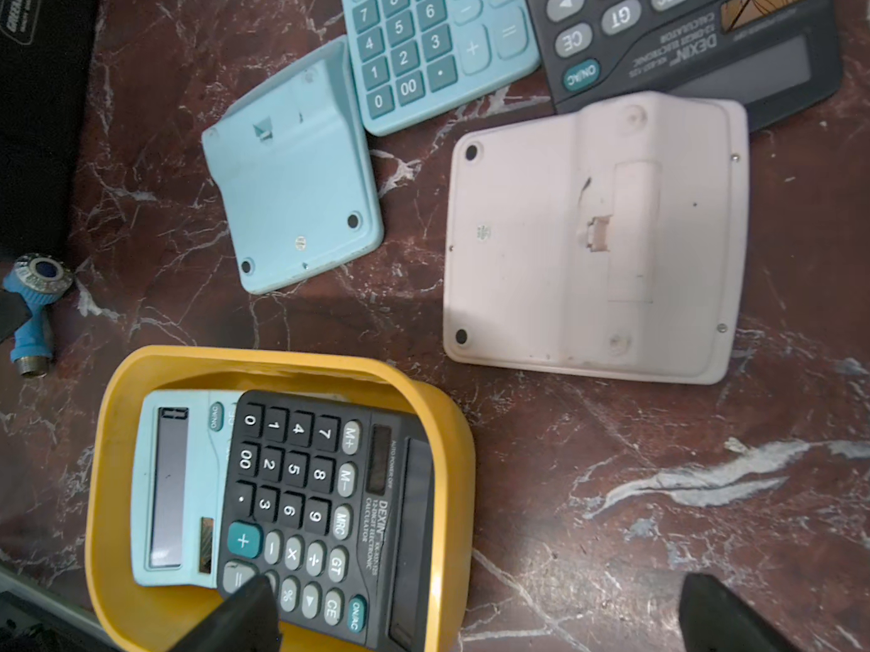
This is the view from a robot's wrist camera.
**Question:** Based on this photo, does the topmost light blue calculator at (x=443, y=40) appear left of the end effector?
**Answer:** Yes

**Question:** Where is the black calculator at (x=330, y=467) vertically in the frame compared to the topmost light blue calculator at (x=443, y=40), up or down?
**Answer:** Down

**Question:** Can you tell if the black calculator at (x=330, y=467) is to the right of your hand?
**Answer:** No

